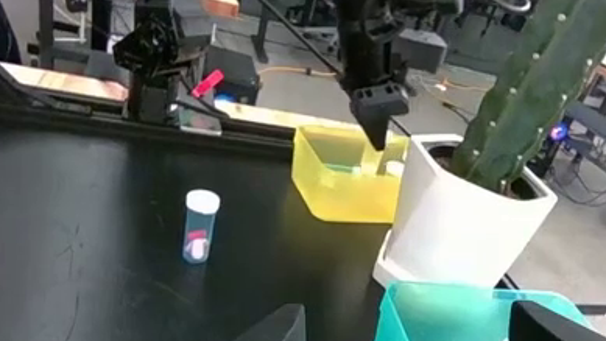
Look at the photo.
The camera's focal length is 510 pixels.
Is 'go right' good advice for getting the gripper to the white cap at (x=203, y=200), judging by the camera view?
no

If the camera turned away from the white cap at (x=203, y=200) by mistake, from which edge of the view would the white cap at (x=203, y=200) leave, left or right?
left

